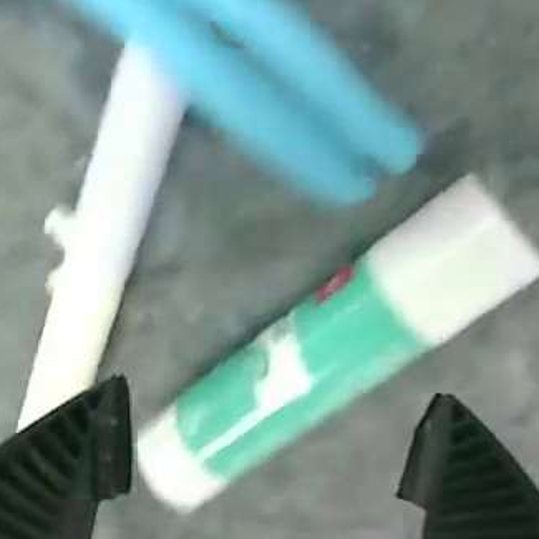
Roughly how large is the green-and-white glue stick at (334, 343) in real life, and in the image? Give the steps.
Physical size ≈ 8.9 cm
Opposite edges: (143, 478), (510, 221)
Size in the image = √((510 − 143)² + (478 − 221)²) = 448 px
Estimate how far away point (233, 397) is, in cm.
14.9
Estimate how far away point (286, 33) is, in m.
0.107
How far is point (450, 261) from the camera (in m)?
0.127
